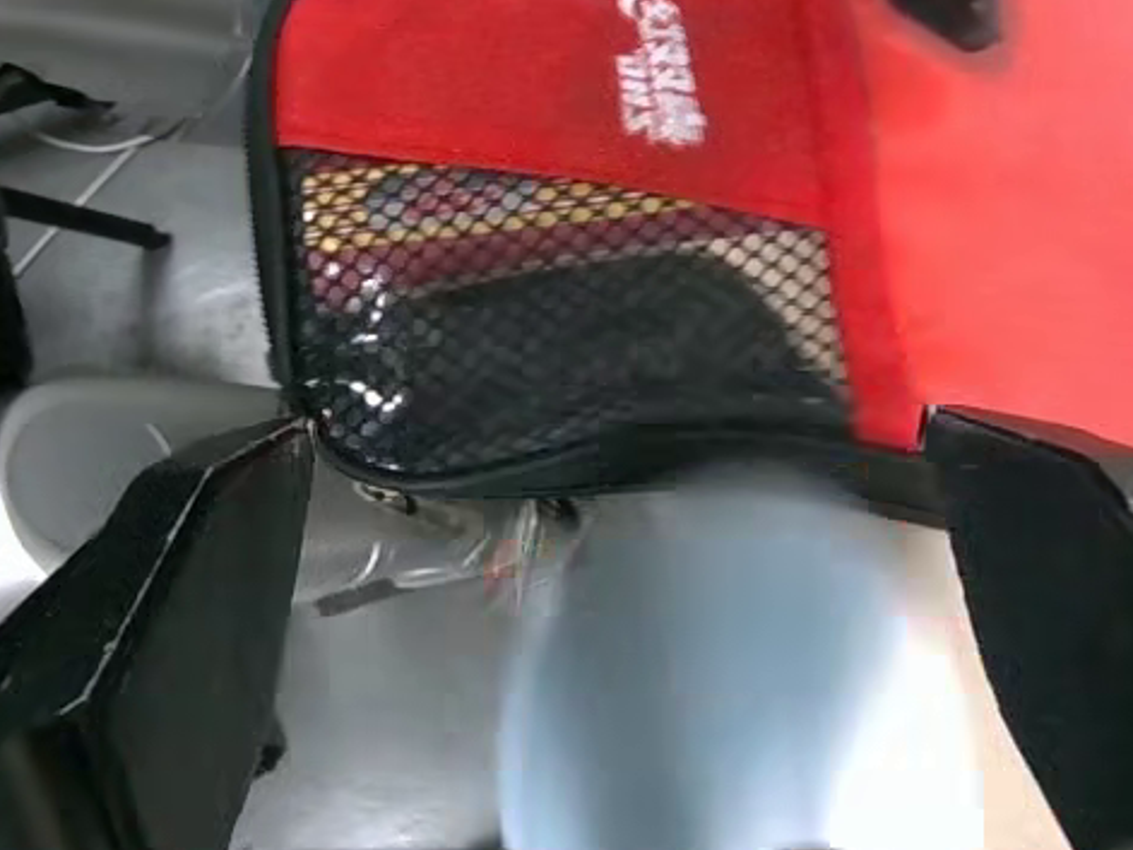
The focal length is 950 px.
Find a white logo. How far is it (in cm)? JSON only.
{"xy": [657, 92], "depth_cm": 19.4}
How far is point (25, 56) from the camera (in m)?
0.376
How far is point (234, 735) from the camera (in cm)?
7.8
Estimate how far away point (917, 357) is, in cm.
17.8
